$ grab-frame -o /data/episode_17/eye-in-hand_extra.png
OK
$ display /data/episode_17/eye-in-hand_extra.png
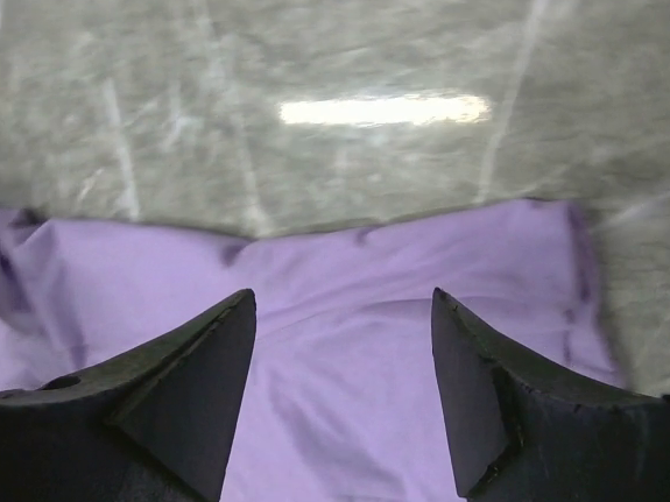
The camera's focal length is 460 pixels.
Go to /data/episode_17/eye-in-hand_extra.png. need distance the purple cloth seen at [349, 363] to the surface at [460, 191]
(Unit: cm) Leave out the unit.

12.5

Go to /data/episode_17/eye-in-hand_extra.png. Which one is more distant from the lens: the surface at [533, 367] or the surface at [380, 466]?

surface at [380, 466]

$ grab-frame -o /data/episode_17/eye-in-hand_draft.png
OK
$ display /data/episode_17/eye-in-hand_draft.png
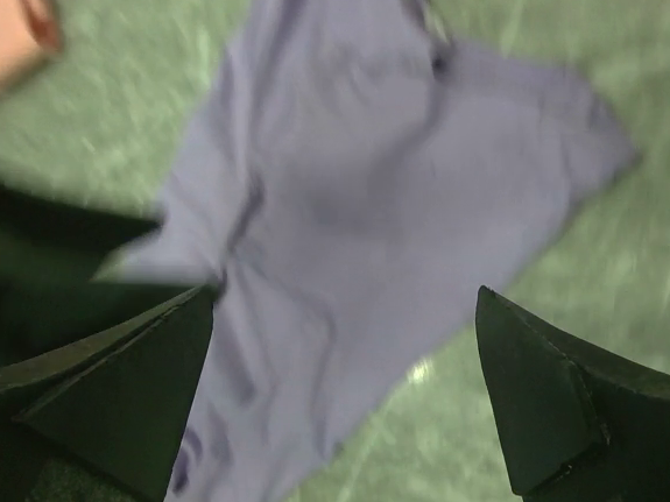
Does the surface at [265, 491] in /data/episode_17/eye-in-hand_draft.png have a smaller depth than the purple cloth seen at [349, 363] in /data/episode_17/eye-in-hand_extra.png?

no

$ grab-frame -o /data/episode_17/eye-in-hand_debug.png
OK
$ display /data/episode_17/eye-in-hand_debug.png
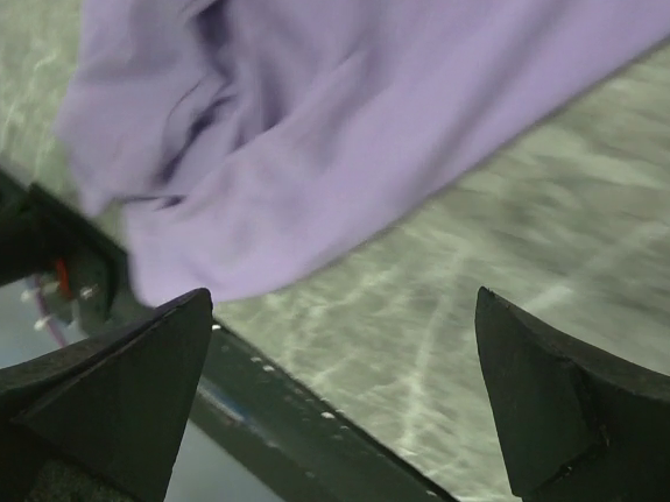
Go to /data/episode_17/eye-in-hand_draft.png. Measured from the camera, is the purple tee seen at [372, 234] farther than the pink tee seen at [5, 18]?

no

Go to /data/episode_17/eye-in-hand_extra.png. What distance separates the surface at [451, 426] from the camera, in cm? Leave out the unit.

11.1

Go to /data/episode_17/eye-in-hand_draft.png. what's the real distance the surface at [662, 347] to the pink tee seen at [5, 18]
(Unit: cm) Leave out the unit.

63.9

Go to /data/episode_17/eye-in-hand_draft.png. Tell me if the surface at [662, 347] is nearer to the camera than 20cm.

no

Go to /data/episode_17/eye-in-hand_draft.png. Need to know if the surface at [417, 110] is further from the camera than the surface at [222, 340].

no

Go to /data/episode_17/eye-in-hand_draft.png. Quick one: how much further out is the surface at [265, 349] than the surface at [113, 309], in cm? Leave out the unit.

20.4

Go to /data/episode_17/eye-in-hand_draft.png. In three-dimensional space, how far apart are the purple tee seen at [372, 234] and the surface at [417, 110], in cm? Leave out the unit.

9.9

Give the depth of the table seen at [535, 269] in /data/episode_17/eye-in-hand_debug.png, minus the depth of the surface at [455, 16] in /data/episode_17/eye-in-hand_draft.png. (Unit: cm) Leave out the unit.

-12.8

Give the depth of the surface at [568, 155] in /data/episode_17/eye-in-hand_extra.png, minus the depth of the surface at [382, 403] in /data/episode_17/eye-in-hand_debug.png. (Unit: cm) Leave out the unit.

-8.8

